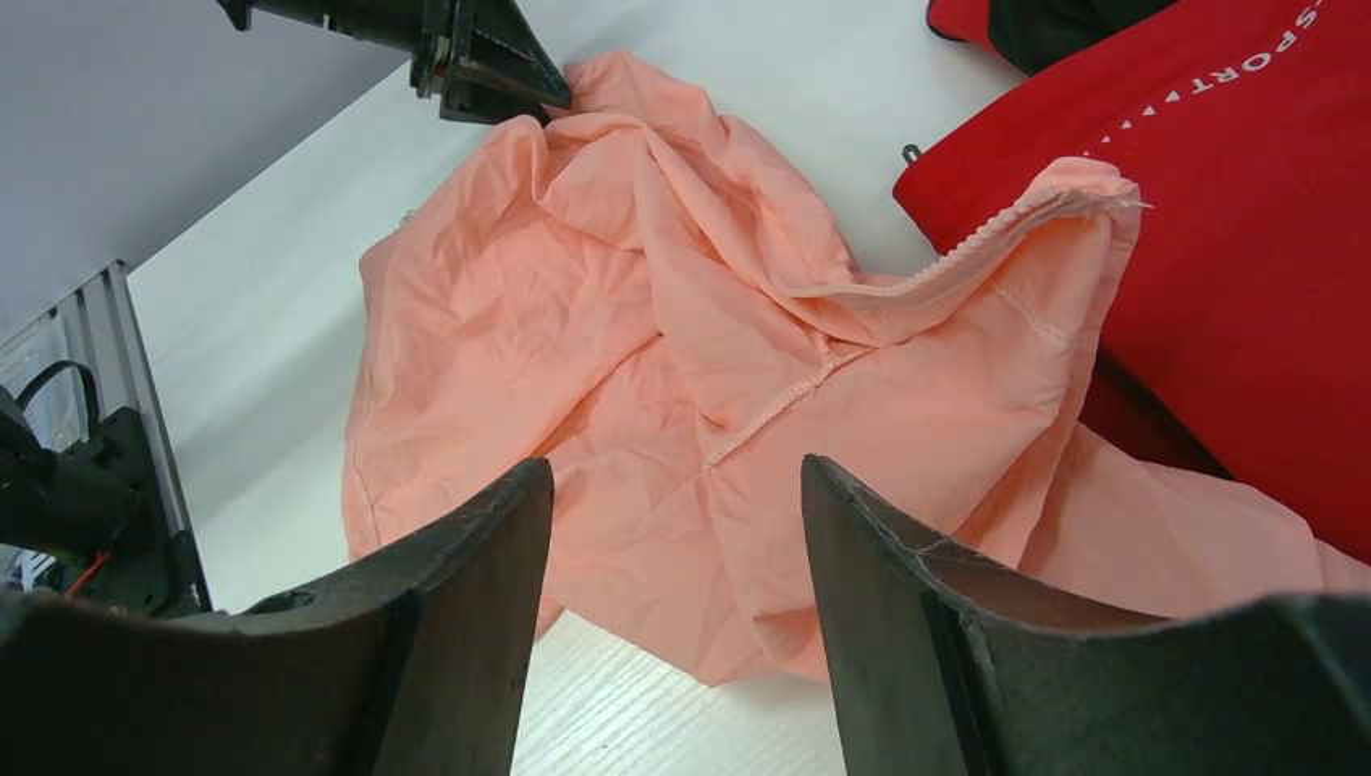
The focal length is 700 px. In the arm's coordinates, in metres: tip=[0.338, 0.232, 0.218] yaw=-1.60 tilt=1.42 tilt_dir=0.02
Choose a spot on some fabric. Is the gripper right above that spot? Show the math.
Fabric: pixel (1216, 101)
Where the gripper would land: (778, 605)
Error right in the image ≈ 0.184 m
Error up in the image ≈ 0.164 m
Image right, in the arm's axes = (cos(yaw), sin(yaw)) = (cos(-1.60), sin(-1.60)) = (-0.029, -1.000)
Image up, in the arm's axes = (-sin(yaw), cos(yaw)) = (1.000, -0.029)
Move = error right × image right + error up × image up = 0.184 × (-0.029, -1.000) + 0.164 × (1.000, -0.029) = (0.159, -0.189) m
New position = tip + move = (0.338, 0.232) + (0.159, -0.189) = (0.497, 0.043) m
Length of the move = √(0.159² + (-0.189)²) = 0.247 m
Lined up (within 0.02 m)? 0.247 ≥ 0.02, so no
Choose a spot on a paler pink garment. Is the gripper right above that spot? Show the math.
Paler pink garment: pixel (631, 324)
Where the gripper would land: (778, 605)
Error right in the image ≈ -0.074 m
Error up in the image ≈ 0.159 m
Image right, in the arm's axes = (cos(yaw), sin(yaw)) = (cos(-1.60), sin(-1.60)) = (-0.029, -1.000)
Image up, in the arm's axes = (-sin(yaw), cos(yaw)) = (1.000, -0.029)
Move = error right × image right + error up × image up = -0.074 × (-0.029, -1.000) + 0.159 × (1.000, -0.029) = (0.161, 0.069) m
New position = tip + move = (0.338, 0.232) + (0.161, 0.069) = (0.499, 0.301) m
Length of the move = √(0.161² + 0.069²) = 0.175 m
Lined up (within 0.02 m)? 0.175 ≥ 0.02, so no
